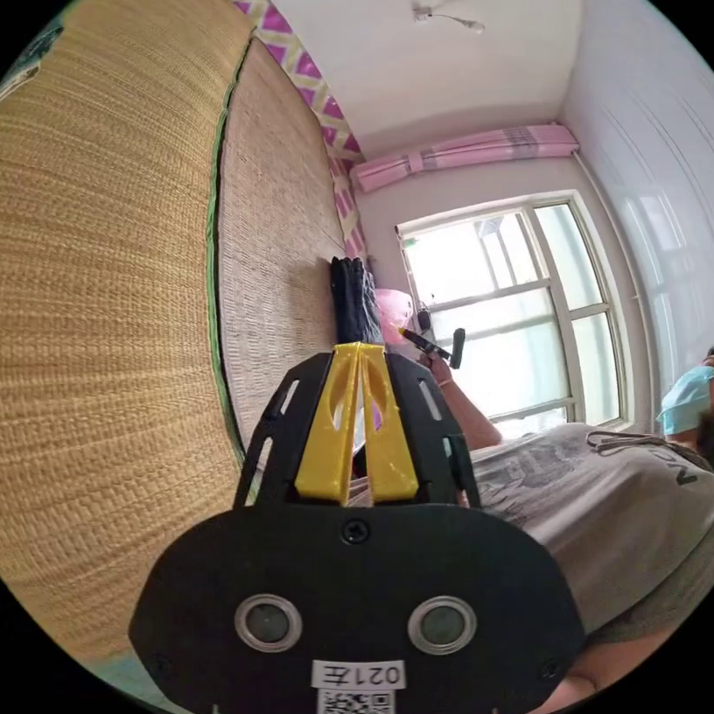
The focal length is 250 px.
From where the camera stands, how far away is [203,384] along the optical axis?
369mm

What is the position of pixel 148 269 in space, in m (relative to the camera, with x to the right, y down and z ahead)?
(-0.320, -0.127, 0.281)

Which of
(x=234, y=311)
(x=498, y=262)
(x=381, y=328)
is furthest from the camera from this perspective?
(x=498, y=262)

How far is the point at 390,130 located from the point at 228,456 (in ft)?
8.643

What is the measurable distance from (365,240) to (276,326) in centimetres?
178.2

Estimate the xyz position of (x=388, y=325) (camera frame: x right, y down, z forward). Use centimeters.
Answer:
(19.0, -19.2, 149.3)

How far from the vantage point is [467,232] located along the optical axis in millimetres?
1980

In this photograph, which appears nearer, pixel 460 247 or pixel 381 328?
pixel 381 328

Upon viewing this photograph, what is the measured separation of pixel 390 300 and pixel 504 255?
4.399ft

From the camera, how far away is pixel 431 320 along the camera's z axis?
2.137m

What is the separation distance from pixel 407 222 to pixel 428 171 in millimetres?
578

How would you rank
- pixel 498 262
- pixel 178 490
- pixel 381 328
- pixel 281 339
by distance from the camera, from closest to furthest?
pixel 178 490, pixel 281 339, pixel 381 328, pixel 498 262

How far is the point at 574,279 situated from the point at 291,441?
8.898 ft

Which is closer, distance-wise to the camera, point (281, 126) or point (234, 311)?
point (234, 311)

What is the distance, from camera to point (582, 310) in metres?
1.675

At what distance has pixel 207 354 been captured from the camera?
388 mm

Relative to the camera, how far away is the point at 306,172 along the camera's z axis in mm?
1027

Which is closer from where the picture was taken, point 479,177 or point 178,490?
point 178,490

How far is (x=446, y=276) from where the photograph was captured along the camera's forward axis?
2.073 m

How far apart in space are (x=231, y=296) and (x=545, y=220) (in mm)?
2676

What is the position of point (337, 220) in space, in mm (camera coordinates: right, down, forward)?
(-124, -829, 1374)

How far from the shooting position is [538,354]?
6.090ft

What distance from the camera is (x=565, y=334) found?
1.722 meters
